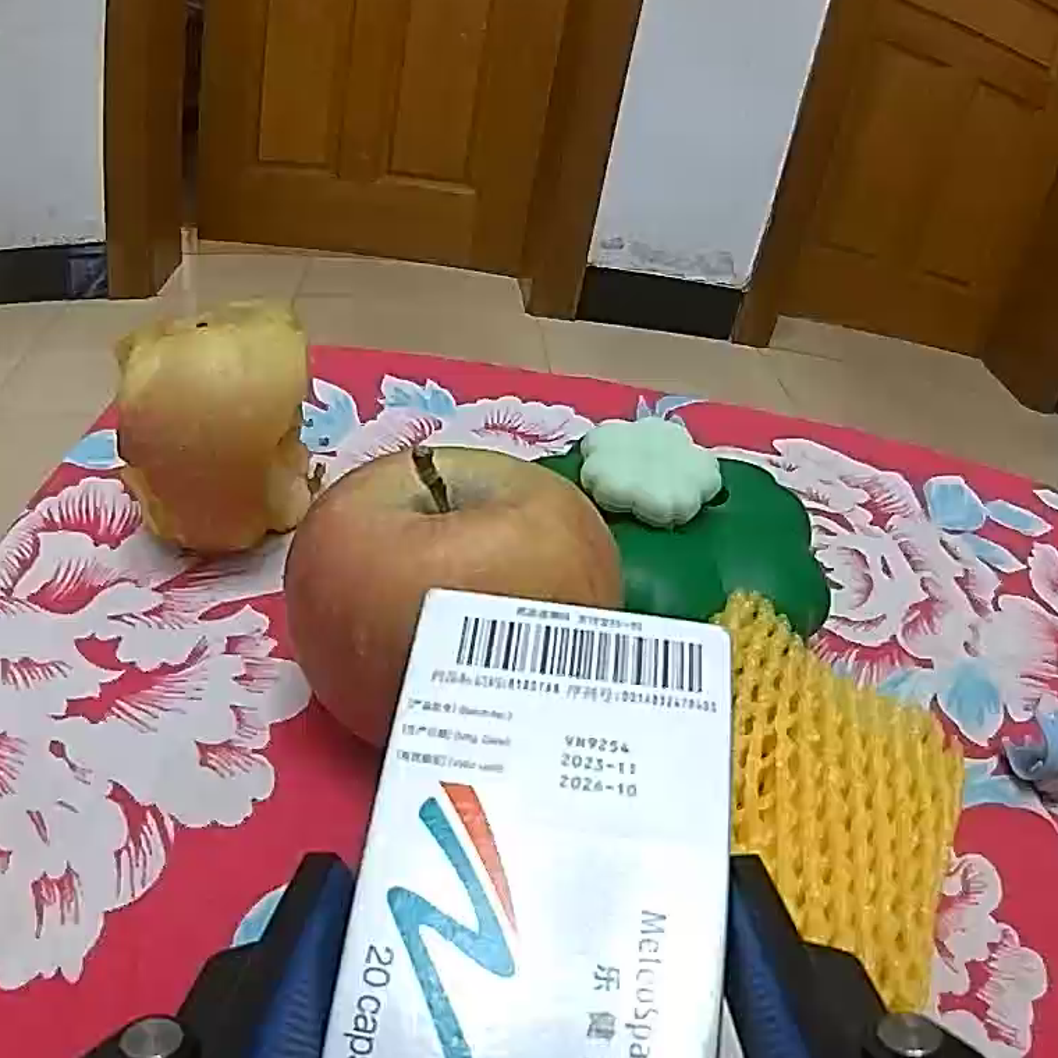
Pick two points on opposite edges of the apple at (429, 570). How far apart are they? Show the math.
Actual size ≈ 6.5 cm
Edge pixels: (294, 650), (574, 486)
Apparent size = √((574 - 294)² + (650 - 486)²) = 324 px
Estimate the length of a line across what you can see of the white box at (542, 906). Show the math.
Actual size ≈ 4.8 cm
Edge pixels: (356, 883), (723, 930)
Apparent size = √((723 - 356)² + (930 - 883)²) = 370 px
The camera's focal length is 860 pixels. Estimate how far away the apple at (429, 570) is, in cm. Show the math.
Distance = focal length × actual size / apparent size = 860 × 6.5 / 324 = 17.3 cm
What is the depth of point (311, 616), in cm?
15.9
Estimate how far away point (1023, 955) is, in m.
0.176
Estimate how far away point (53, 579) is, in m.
0.212
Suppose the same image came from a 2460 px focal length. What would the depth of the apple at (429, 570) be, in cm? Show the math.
Distance = focal length × actual size / apparent size = 2460 × 6.5 / 324 = 49.4 cm
